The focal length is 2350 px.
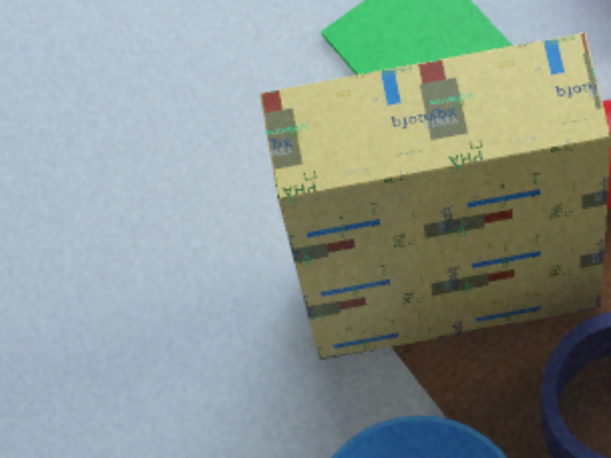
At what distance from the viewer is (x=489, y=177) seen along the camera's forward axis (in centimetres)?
112.7

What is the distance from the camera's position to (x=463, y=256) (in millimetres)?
1212

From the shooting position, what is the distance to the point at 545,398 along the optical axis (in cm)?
124.7

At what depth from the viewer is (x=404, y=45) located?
1.385 meters

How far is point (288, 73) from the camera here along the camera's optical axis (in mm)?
1391

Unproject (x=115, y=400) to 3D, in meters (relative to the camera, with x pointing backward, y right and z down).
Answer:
(-1.322, -0.106, 0.096)

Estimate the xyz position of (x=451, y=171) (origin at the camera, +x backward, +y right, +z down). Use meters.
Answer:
(-1.114, 0.069, -0.027)

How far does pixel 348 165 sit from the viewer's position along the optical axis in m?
1.115

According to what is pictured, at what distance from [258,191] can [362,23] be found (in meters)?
0.122

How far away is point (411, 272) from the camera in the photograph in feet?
4.005

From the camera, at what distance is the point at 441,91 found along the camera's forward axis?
1125mm
